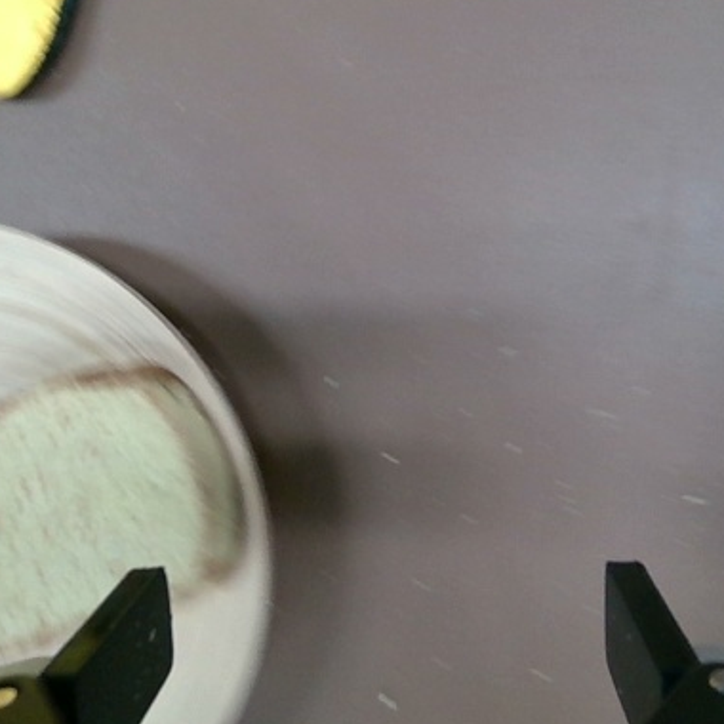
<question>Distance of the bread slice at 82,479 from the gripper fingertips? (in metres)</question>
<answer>0.219 meters.</answer>
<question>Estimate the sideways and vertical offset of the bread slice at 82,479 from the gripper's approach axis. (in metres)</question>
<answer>Left: 0.145 meters, down: 0.034 meters.</answer>
